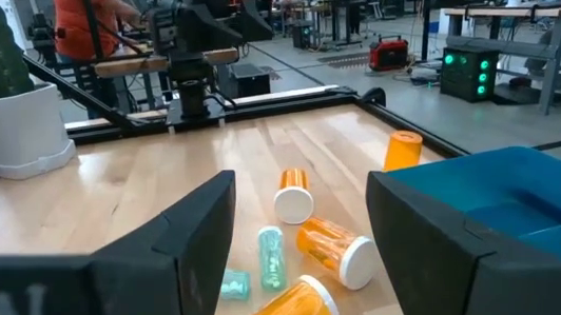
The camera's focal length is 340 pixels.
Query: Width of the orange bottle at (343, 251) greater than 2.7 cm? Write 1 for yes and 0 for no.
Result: 1
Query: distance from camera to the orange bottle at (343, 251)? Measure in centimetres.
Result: 30
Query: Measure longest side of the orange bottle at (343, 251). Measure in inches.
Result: 3
